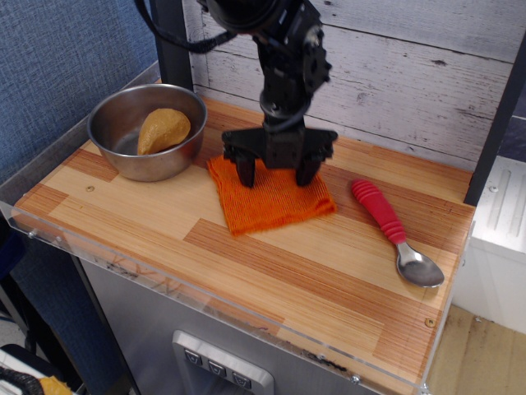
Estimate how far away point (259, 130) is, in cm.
44.6
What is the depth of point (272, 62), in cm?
38.0
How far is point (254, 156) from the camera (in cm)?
45.4
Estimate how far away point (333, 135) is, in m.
0.444
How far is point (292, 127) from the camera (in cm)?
38.9
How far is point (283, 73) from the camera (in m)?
0.372
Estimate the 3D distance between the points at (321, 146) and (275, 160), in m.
0.049
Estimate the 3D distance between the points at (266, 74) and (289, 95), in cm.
2.4
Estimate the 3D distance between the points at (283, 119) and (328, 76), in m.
0.049
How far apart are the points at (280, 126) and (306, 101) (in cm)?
3.4
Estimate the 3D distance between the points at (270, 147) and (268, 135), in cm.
1.3
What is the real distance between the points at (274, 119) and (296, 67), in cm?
4.3
